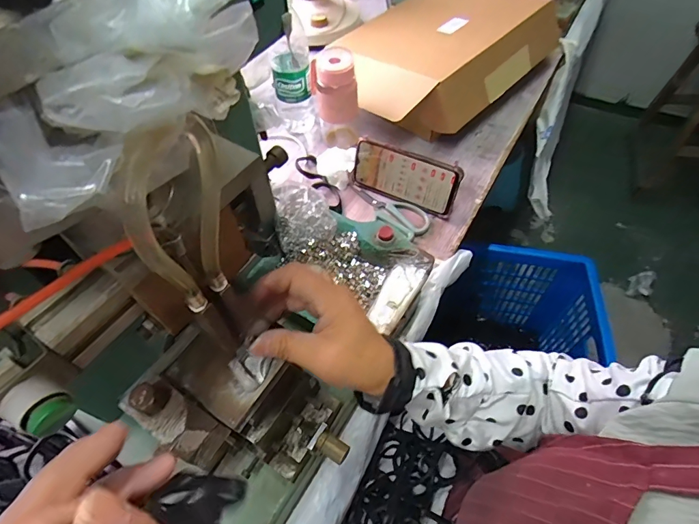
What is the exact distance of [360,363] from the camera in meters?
0.279

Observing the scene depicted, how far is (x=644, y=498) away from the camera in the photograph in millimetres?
220

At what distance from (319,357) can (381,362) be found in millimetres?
43

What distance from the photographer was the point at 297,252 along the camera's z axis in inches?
19.25

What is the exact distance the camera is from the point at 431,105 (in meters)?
0.674

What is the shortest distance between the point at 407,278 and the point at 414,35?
84.8 cm

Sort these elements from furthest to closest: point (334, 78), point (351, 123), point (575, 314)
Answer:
point (575, 314), point (351, 123), point (334, 78)

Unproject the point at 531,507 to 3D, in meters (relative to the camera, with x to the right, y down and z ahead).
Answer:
(0.114, 0.154, 0.255)

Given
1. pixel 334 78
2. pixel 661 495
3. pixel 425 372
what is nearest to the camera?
pixel 661 495

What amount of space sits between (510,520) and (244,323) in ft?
0.710

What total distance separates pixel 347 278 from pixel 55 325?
13.08 inches

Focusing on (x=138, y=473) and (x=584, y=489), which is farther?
(x=584, y=489)

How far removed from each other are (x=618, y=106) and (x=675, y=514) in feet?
7.575

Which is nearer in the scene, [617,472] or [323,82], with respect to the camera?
[617,472]

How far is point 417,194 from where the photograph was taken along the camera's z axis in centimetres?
62.1

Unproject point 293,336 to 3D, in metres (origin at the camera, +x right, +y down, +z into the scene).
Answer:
(-0.039, 0.052, 0.283)

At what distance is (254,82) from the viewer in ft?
2.653

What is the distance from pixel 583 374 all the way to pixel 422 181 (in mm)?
349

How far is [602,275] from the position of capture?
140.6 centimetres

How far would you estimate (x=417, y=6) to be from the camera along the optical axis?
3.239 ft

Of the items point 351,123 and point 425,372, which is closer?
point 425,372

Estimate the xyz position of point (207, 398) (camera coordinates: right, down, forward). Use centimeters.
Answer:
(-10.0, 9.6, 28.5)

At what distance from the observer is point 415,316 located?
1.698 ft
